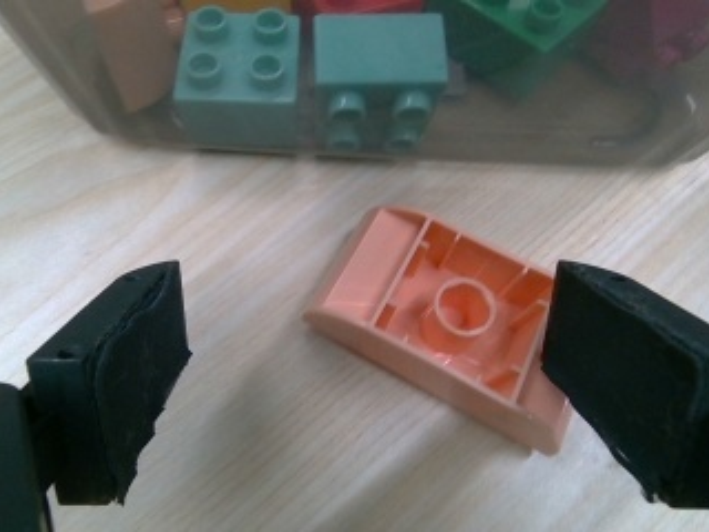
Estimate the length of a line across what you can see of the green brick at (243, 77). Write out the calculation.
Actual size ≈ 2.9 cm
Edges: (178, 77), (298, 77)
Apparent size = 298 - 178 = 120 px
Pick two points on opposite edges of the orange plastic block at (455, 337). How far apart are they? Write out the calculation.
Actual size ≈ 3.6 cm
Edges: (426, 391), (502, 253)
Apparent size = √((502 - 426)² + (391 - 253)²) = 158 px
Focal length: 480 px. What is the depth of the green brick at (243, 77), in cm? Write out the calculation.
Distance = focal length · actual size / apparent size = 480 · 2.9 / 120 = 11.6 cm
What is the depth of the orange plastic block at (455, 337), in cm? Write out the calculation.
Distance = focal length · actual size / apparent size = 480 · 3.6 / 158 = 10.9 cm
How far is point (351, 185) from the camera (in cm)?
14.2
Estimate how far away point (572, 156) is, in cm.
13.8
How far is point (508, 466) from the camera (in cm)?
11.1
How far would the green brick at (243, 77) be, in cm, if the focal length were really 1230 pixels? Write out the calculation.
Distance = focal length · actual size / apparent size = 1230 · 2.9 / 120 = 29.7 cm
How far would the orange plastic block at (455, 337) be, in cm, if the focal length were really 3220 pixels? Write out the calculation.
Distance = focal length · actual size / apparent size = 3220 · 3.6 / 158 = 73.4 cm
